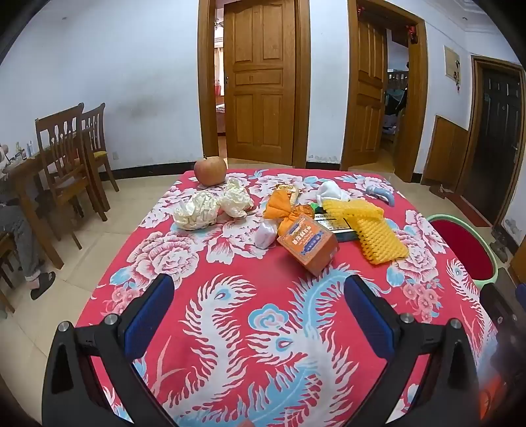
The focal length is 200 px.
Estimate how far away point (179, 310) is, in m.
0.179
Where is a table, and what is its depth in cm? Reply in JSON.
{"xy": [229, 328], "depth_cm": 16.8}
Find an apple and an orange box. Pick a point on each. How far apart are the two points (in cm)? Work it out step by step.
Apple: at (210, 170), depth ≈ 39.6 cm
Orange box: at (309, 243), depth ≈ 20.1 cm
Gap in the image plane ≈ 19.5 cm
Depth gap = 39.6 - 20.1 = 19.5 cm
Straight-line distance = sqrt(gap in the image plane^2 + depth gap^2) = sqrt(19.5^2 + 19.5^2) = 27.6 cm
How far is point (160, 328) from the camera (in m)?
0.157
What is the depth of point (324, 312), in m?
0.180
